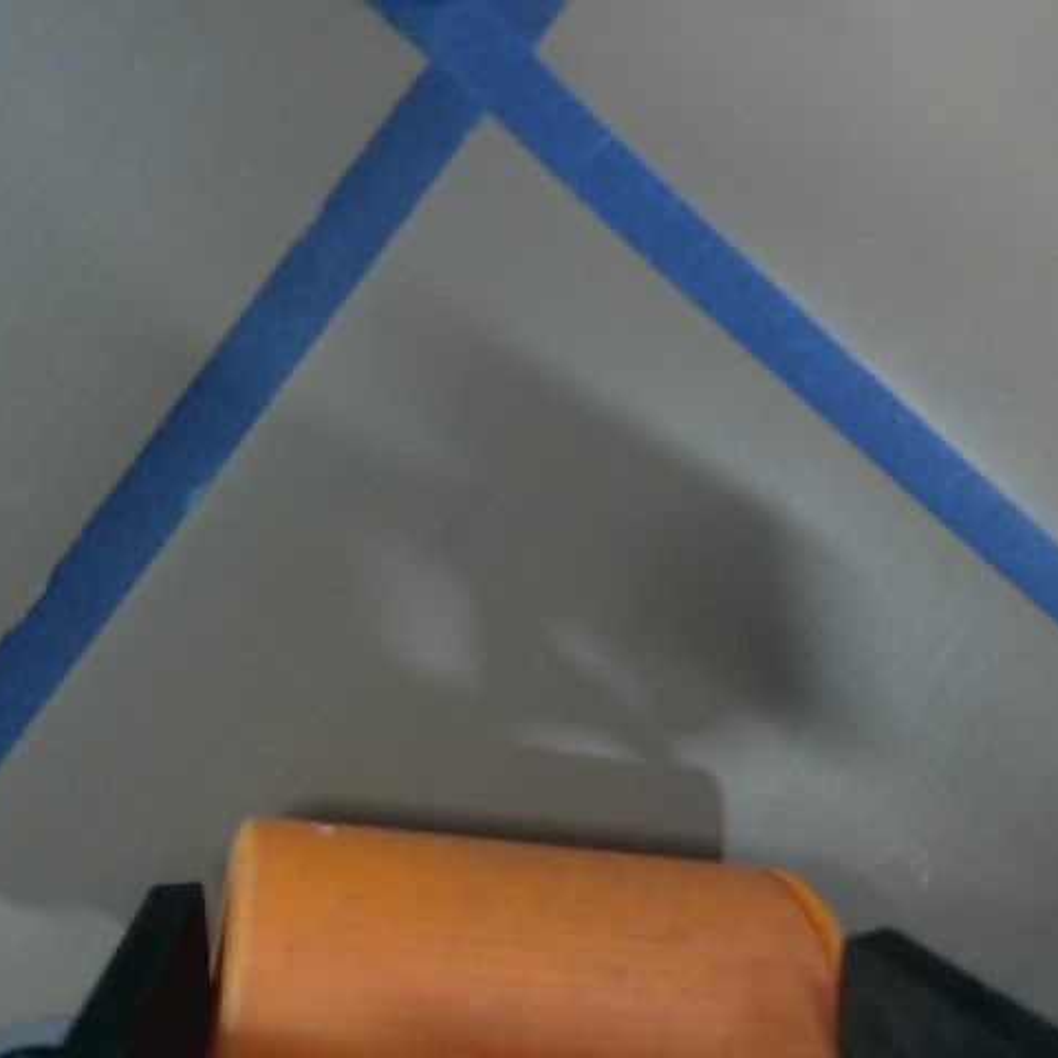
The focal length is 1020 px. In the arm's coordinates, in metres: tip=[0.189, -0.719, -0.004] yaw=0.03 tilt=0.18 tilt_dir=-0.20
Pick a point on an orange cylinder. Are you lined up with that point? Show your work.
Orange cylinder: at (521, 940)
Where the gripper would land: (519, 899)
Error right in the image ≈ -0.006 m
Error up in the image ≈ 0.010 m (measured in the arm's xy plane; from this camera angle, the point appears below the landing spot)
Image right, in the arm's axes = (cos(yaw), sin(yaw)) = (cos(0.03), sin(0.03)) = (1.000, 0.030)
Image up, in the arm's axes = (-sin(yaw), cos(yaw)) = (-0.030, 1.000)
Move = error right × image right + error up × image up = -0.006 × (1.000, 0.030) + 0.010 × (-0.030, 1.000) = (-0.006, 0.010) m
Target = tip + move = (0.189, -0.719) + (-0.006, 0.010) = (0.183, -0.709) m
Length of the move = √((-0.006)² + 0.010²) = 0.012 m
Lined up (within 0.02 m)? 0.012 < 0.02, so yes
